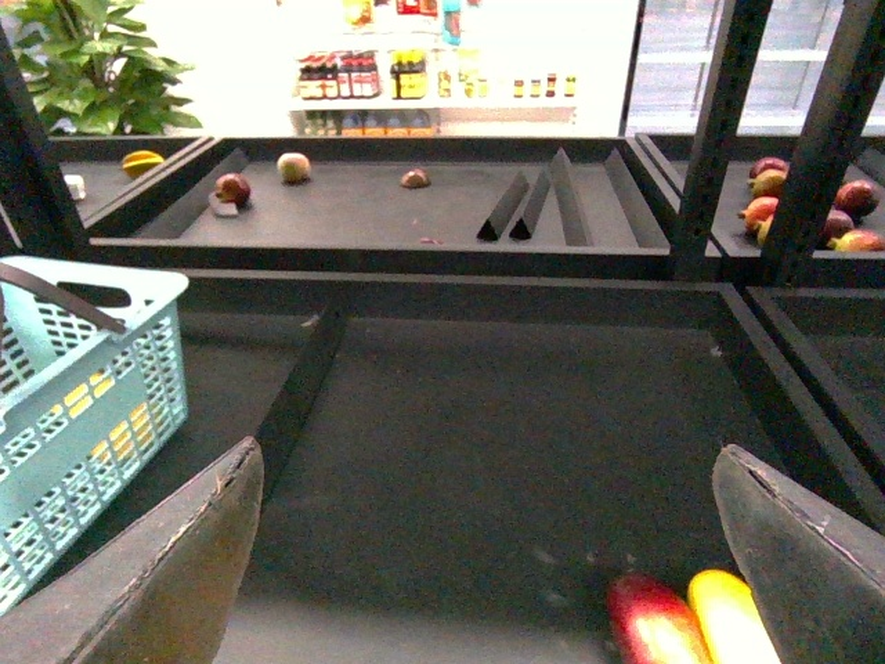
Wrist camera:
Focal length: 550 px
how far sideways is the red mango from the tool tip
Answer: Laterally, the red mango lies away from the gripper tips by 15.4 centimeters right.
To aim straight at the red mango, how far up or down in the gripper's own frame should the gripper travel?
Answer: Relative to where the jaws point in the wrist view, the red mango is 33.4 centimeters down.
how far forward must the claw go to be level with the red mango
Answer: For the fingertips to be even with the red mango, the arm must advance 18.6 centimeters.
